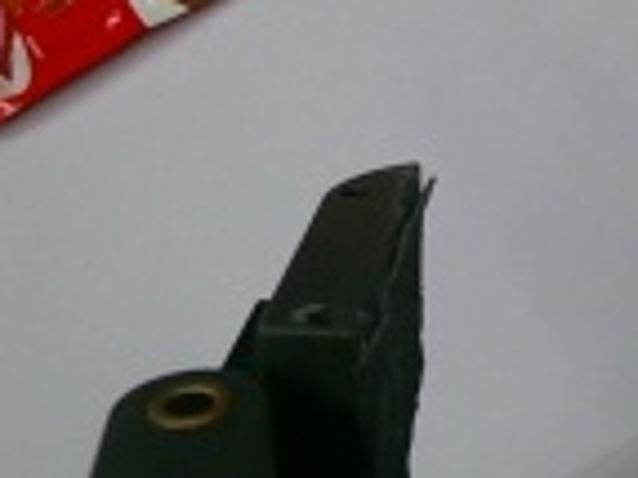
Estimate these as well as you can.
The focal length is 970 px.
| range to the spot at (145, 314) | 32.2 centimetres |
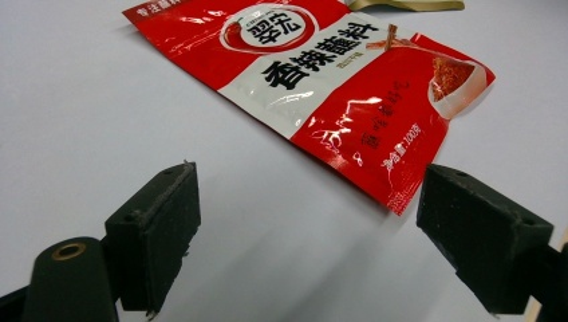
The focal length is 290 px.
| range to the spot at (273, 50) | 20.2 centimetres |
